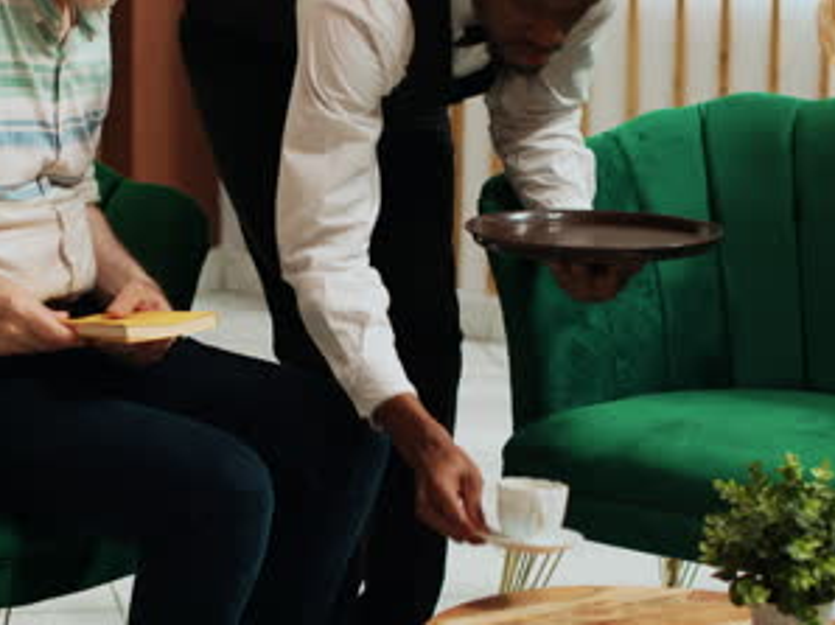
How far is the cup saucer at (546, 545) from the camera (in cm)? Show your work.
Edges: (485, 543), (581, 537)
True size ≈ 9.9 cm
Size in pixels = √((581 - 485)² + (543 - 537)²) = 96 px
Focal length ≈ 2120 px
Distance from the camera = focal length × true size / size in pixels = 2120 × 9.9 / 96 = 218.6 cm
